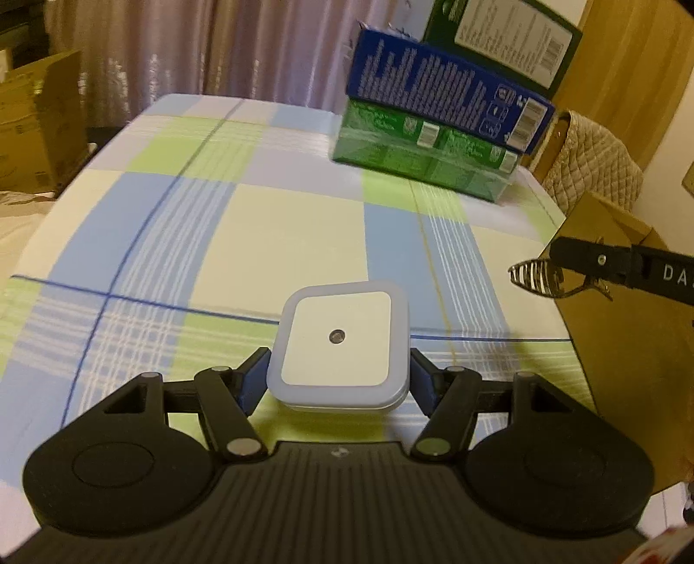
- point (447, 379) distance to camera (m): 0.101
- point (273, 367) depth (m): 0.132
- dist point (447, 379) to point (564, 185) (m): 0.733
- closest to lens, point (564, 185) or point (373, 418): point (373, 418)
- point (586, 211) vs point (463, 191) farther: point (463, 191)
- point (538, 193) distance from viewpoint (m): 0.559
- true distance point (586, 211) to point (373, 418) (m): 0.328
